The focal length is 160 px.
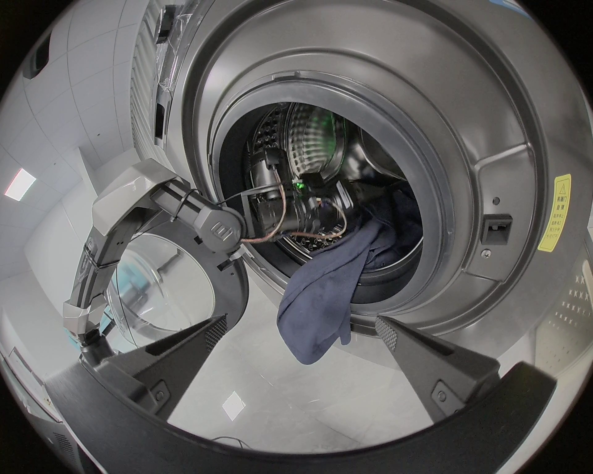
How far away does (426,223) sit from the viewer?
95mm

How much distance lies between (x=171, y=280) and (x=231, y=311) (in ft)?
0.55

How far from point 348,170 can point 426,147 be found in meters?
0.34

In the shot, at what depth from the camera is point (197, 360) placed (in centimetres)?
6.3

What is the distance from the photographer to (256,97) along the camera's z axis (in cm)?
10.4

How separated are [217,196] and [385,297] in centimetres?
30.7

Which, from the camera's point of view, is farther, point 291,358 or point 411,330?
point 291,358

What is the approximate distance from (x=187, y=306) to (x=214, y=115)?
415mm

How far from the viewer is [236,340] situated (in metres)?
0.69

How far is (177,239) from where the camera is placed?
289 mm

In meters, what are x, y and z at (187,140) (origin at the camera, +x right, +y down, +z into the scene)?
(-0.175, -0.156, 0.203)

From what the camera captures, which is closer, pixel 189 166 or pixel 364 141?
pixel 189 166

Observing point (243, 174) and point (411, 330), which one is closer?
point (411, 330)

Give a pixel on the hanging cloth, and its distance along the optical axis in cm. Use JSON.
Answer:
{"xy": [321, 297], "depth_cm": 25.7}

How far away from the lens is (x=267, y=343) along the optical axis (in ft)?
1.98

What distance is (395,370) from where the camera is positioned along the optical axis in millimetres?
325

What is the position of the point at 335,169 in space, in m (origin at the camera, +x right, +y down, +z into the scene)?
(0.103, -0.181, 0.402)

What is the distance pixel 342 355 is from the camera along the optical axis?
0.44 m
